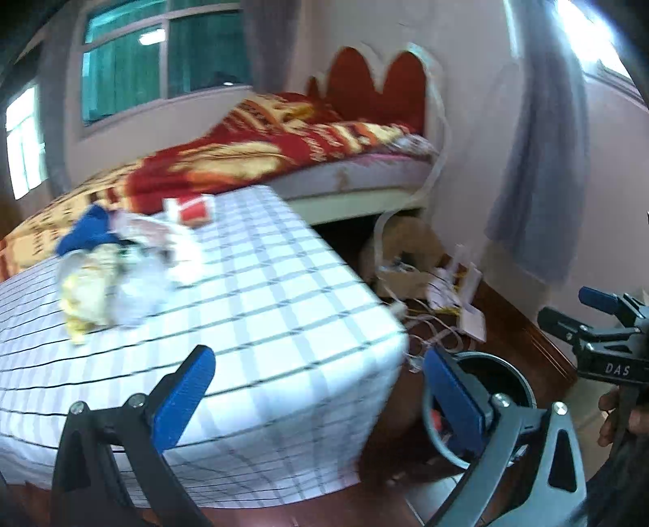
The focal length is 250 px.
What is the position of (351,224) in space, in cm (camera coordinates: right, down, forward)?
(16.8, -26.6, 124.8)

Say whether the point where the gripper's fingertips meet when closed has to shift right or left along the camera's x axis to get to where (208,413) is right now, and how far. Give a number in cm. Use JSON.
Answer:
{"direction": "left", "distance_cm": 8.1}

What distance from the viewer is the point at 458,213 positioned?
88.0cm

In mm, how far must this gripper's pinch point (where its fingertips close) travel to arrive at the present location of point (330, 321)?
88

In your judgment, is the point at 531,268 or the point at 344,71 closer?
the point at 531,268

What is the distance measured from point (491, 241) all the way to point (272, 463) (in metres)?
0.957

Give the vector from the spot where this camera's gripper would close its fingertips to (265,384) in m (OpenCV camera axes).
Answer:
(-0.039, 0.046, 0.039)

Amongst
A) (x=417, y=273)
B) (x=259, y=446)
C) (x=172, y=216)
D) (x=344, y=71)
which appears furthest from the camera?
(x=344, y=71)

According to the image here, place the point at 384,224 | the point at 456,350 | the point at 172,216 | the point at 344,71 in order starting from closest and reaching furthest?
the point at 172,216 → the point at 456,350 → the point at 384,224 → the point at 344,71

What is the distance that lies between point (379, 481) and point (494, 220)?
0.745 metres

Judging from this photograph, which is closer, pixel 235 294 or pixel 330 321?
pixel 330 321

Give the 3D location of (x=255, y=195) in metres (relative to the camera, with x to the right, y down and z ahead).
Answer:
(-0.142, -0.184, 0.529)

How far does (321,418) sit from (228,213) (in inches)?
15.64

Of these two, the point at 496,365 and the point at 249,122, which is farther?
the point at 249,122

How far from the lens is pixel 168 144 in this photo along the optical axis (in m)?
1.514

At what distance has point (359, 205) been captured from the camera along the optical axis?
835 mm

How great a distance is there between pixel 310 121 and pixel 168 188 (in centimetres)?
103.0

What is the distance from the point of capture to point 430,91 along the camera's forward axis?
70.1 cm

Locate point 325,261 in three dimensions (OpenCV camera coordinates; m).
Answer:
(0.009, -0.018, 0.297)

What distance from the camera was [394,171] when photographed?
0.802 metres

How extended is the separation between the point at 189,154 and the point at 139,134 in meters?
1.482

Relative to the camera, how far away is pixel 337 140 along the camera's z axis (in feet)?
2.236

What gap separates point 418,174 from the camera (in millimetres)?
850

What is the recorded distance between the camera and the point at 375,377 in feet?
0.670

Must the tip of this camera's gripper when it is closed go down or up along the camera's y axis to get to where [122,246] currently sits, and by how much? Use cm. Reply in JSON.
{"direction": "up", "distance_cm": 7.5}

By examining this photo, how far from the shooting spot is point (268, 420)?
0.165 meters

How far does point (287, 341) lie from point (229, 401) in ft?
0.232
